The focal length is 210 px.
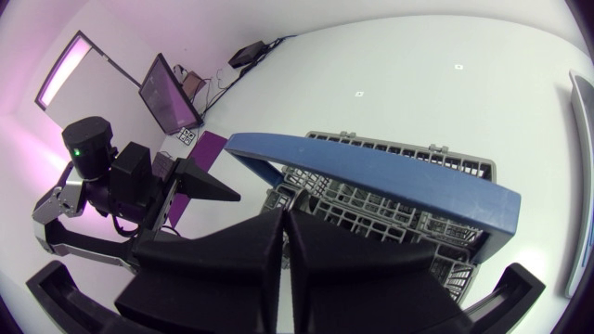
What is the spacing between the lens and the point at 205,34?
3.960 feet

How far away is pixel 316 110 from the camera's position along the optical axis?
0.475 metres

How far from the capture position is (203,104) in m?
1.093

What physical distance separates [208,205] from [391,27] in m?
0.732

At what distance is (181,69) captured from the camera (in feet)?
3.932

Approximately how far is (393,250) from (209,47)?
166.4 centimetres

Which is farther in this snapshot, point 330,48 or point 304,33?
point 304,33

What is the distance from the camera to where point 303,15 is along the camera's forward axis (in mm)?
727

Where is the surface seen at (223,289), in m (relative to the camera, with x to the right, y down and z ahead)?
(-0.015, 0.030, 0.039)

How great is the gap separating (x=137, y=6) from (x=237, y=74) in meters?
1.419

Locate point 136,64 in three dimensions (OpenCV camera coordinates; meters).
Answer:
(-1.755, -1.065, 1.809)

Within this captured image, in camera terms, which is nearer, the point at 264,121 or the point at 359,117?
the point at 359,117

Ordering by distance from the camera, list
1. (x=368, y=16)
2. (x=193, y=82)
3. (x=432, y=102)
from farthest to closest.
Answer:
(x=193, y=82) → (x=368, y=16) → (x=432, y=102)

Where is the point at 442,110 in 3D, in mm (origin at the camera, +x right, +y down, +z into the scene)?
(260, -77, 282)

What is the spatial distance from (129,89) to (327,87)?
7.800 ft

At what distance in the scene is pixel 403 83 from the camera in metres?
0.362

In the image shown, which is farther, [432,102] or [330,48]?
[330,48]

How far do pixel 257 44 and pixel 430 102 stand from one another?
2.920ft

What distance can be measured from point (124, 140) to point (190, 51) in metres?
1.228

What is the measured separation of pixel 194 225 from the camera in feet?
1.723

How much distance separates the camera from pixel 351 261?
1.61 inches

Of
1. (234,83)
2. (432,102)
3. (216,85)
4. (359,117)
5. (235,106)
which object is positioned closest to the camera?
(432,102)

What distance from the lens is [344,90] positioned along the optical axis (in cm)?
45.4
